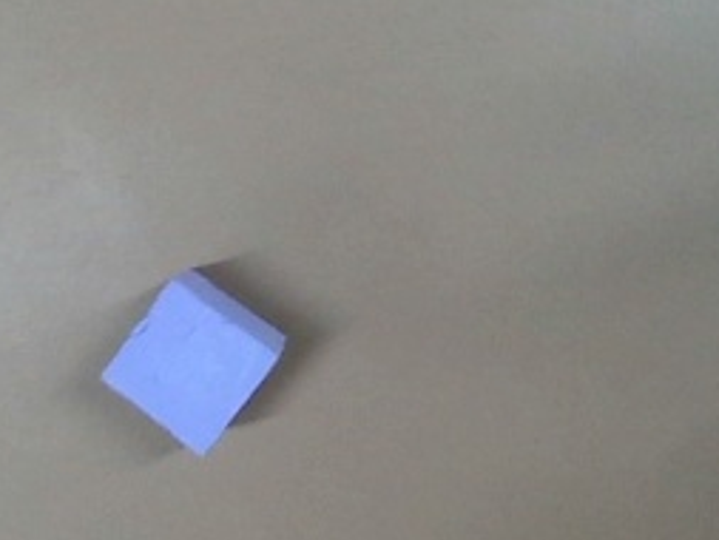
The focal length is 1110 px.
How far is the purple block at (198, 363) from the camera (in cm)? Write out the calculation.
Real size: about 5.9 cm
Edge pixels: (141, 322), (247, 399)
Size in the image = sqrt((247 - 141)^2 + (399 - 322)^2) = 131 px
Depth = focal length * real size / size in the image = 1110 * 5.9 / 131 = 50.0 cm
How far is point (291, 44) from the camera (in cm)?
54.3
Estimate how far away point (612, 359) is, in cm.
53.8
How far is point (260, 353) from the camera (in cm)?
49.7
